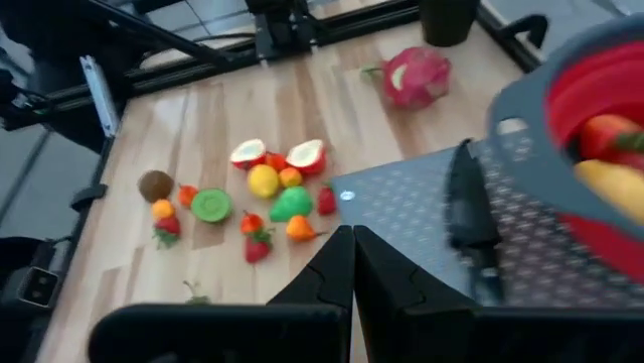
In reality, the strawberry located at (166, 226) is 3 cm wide.
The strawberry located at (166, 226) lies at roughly 44 cm from the camera.
